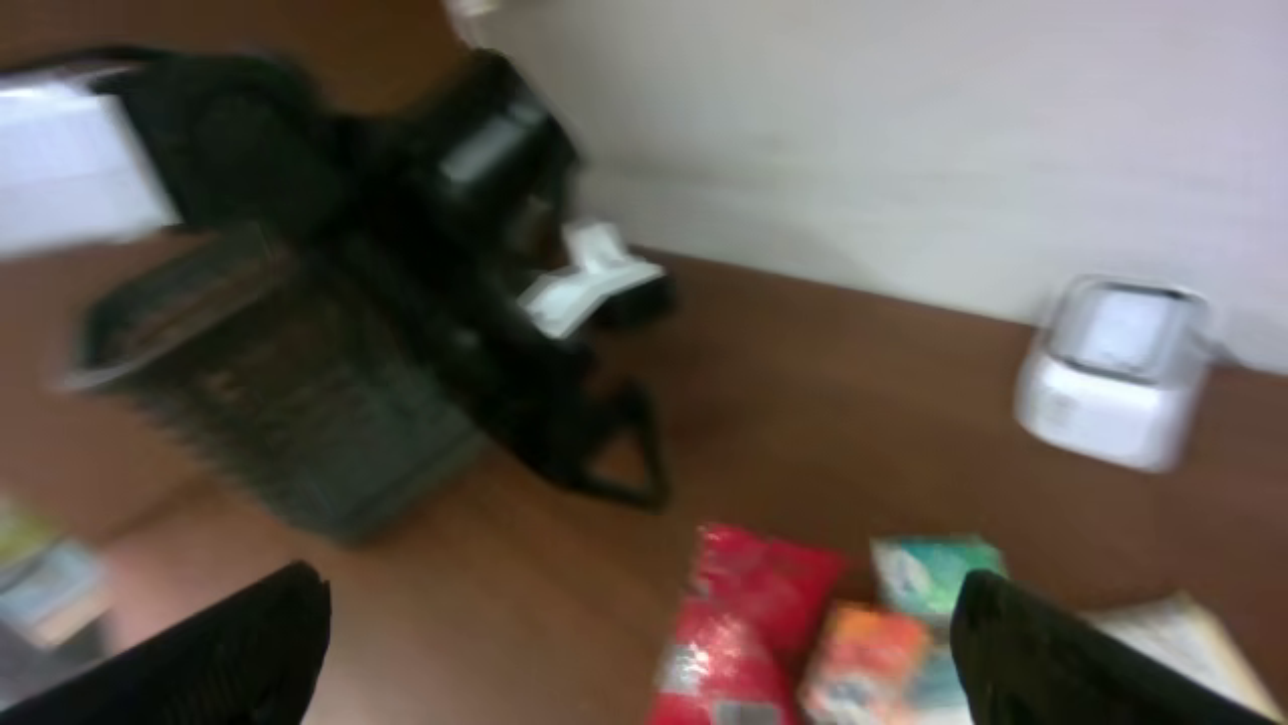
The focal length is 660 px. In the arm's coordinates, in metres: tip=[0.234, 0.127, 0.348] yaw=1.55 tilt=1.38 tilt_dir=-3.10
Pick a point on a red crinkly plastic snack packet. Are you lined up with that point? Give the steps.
Red crinkly plastic snack packet: pixel (761, 581)
Spot straight below the gripper: below the picture
Error right in the picture ≈ -0.010 m
Error up in the picture ≈ 0.215 m
Picture right, in the arm's axes = (cos(yaw), sin(yaw)) = (cos(1.55), sin(1.55)) = (0.021, 1.000)
Picture up, in the arm's axes = (-sin(yaw), cos(yaw)) = (-1.000, 0.021)
Move = error right × picture right + error up × picture up = -0.010 × (0.021, 1.000) + 0.215 × (-1.000, 0.021) = (-0.215, -0.005) m
Target = tip + move = (0.234, 0.127) + (-0.215, -0.005) = (0.019, 0.122) m
Distance to move = √((-0.215)² + (-0.005)²) = 0.215 m
Lined up (within 0.02 m)? 0.215 ≥ 0.02, so no
